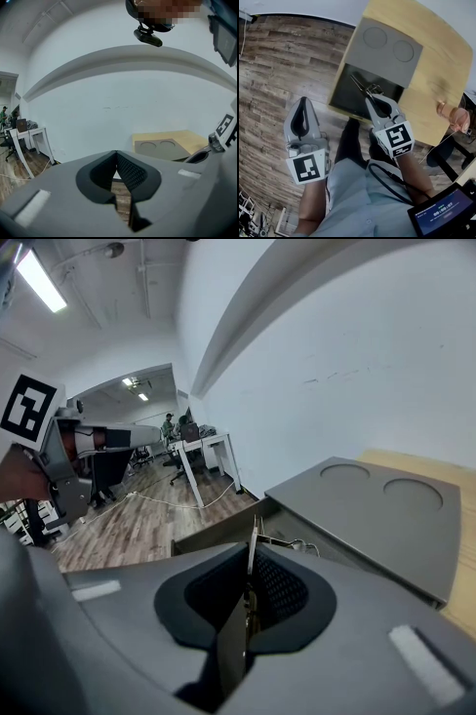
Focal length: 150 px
1. quick check: the spot at column 213, row 412 or the spot at column 318, row 359 closer to cam? Reply in plain English.
Of the spot at column 213, row 412 and the spot at column 318, row 359, the shallower in depth is the spot at column 318, row 359.
2. What's the z-distance of the spot at column 253, row 511 from the camera in metres? Reply in plain English.
From the lens, the spot at column 253, row 511 is about 0.243 m away.
3. When you look at this picture and think about how far things are from the camera, which would you say is nearer, the spot at column 207, row 418 or the spot at column 139, row 439? Reply in plain English.
From the camera's viewpoint, the closer of the spot at column 207, row 418 and the spot at column 139, row 439 is the spot at column 139, row 439.
4. How far is the spot at column 182, row 527 from where the picture was taken in metres? Reply in plain English.
In this image, the depth of the spot at column 182, row 527 is roughly 1.597 m.
